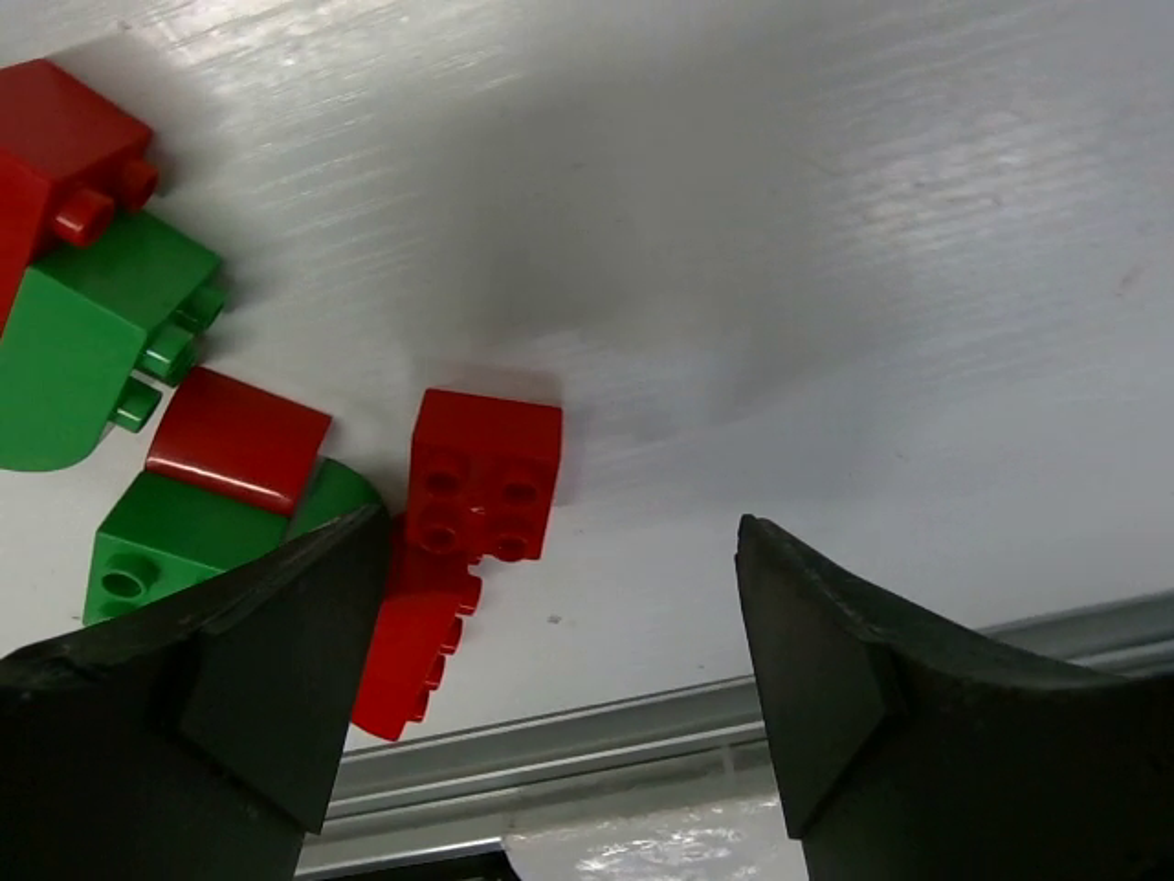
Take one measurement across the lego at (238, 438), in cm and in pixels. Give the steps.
True size ~ 2.5 cm
Edges: (219, 492), (258, 387)
Apparent size = sqrt((258 - 219)**2 + (492 - 387)**2) = 112 px
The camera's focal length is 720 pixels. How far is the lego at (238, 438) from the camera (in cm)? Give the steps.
Depth = focal length * true size / apparent size = 720 * 2.5 / 112 = 16.1 cm
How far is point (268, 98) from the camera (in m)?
0.125
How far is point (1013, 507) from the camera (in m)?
0.185
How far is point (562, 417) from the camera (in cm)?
16.6
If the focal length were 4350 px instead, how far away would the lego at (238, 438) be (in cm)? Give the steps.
Depth = focal length * true size / apparent size = 4350 * 2.5 / 112 = 97.1 cm
